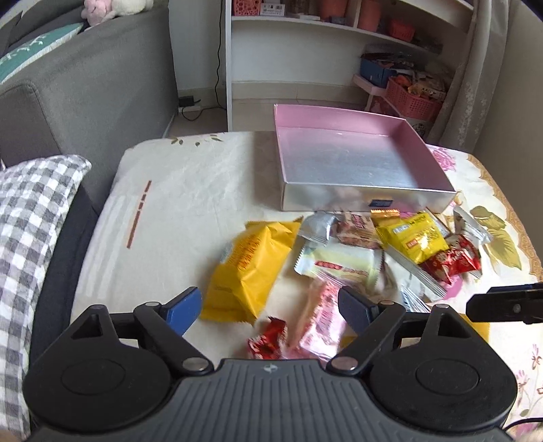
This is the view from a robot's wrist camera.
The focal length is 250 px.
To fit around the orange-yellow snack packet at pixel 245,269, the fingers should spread 1.9 inches.
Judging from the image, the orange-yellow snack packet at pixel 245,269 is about 3.9 inches long.
